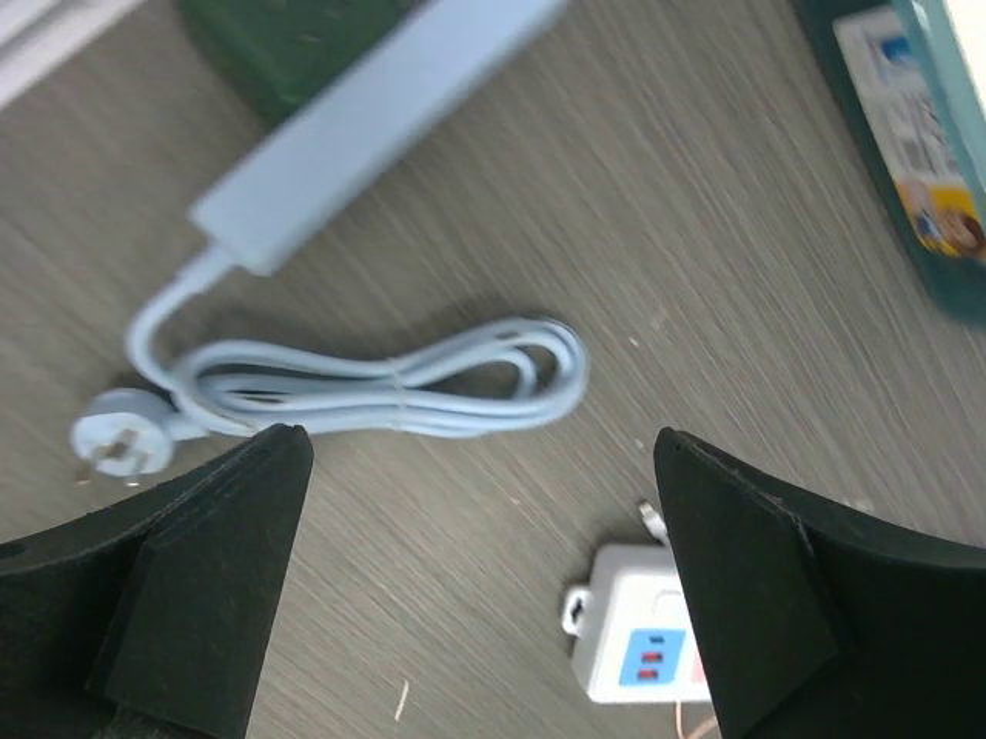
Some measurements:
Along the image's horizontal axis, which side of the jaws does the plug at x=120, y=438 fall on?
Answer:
Left
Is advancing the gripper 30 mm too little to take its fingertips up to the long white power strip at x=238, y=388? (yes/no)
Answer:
Yes
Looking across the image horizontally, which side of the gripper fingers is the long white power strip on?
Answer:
Left
